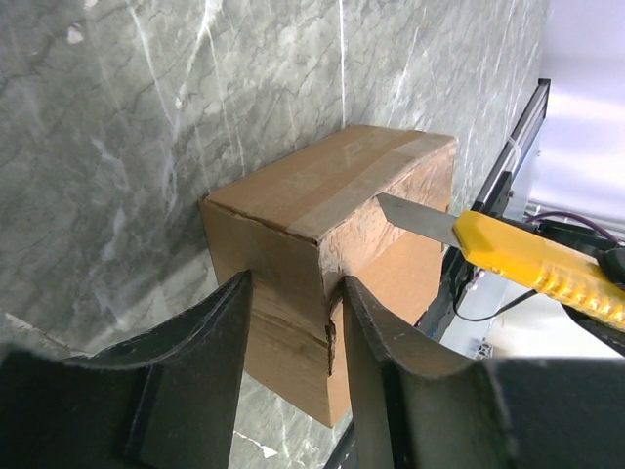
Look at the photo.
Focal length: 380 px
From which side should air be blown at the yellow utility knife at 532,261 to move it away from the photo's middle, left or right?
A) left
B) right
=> A) left
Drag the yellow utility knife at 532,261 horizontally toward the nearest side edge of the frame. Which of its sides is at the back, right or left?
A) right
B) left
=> B) left
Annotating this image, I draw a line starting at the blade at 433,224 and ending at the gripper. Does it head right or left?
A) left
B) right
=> A) left
